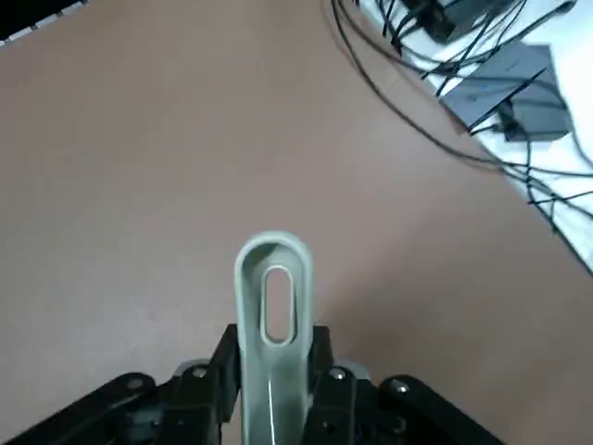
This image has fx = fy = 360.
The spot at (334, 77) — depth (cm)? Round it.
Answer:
54 centimetres
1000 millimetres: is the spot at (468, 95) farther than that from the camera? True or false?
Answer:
false
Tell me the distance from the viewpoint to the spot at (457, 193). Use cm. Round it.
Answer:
52 centimetres
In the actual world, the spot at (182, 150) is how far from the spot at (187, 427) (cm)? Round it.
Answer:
46 centimetres
